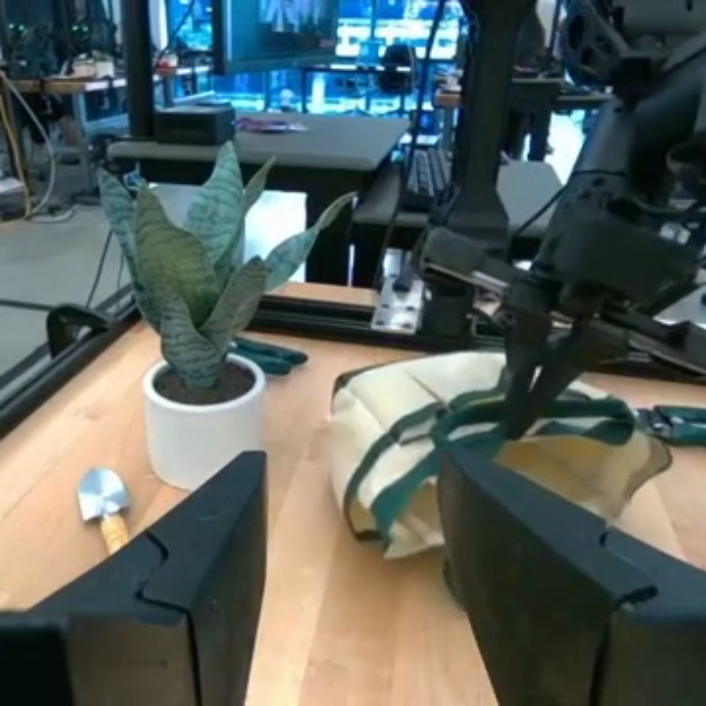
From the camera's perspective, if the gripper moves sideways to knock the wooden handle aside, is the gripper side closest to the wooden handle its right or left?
left
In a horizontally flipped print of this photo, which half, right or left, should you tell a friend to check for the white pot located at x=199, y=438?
right
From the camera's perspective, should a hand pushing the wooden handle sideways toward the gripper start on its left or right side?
left
